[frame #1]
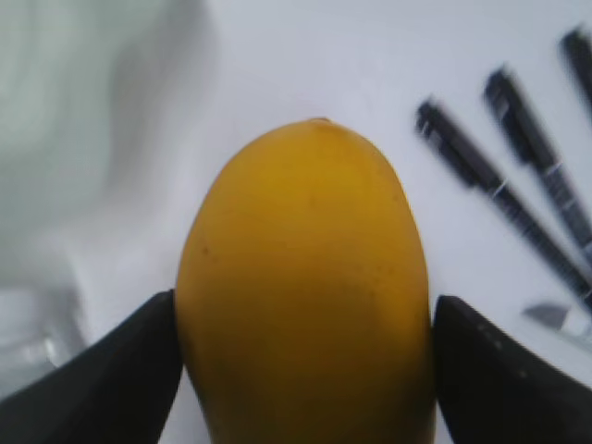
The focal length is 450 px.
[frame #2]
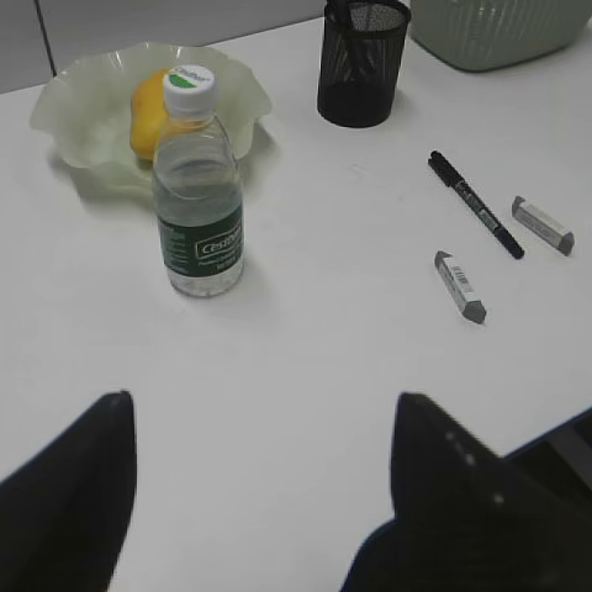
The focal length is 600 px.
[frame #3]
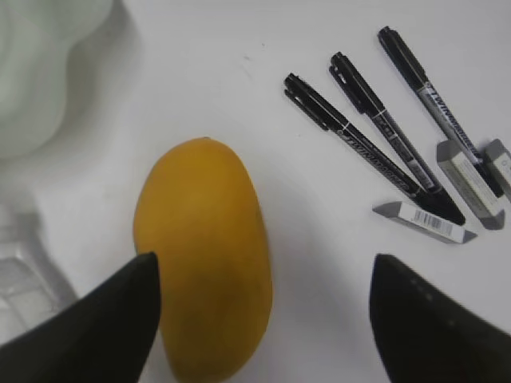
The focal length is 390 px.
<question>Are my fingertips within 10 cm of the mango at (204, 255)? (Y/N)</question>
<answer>Y</answer>
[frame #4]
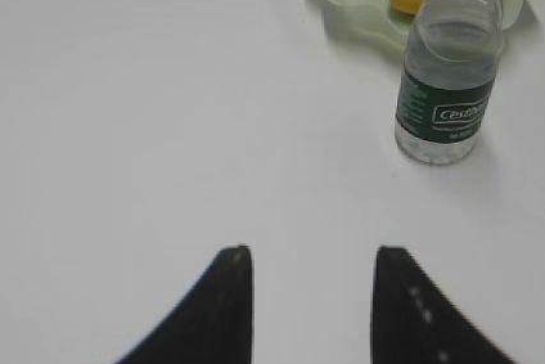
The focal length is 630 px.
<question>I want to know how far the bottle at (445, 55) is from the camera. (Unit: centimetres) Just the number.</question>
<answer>39.2</answer>
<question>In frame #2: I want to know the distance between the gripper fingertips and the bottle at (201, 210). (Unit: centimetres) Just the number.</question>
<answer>29.2</answer>
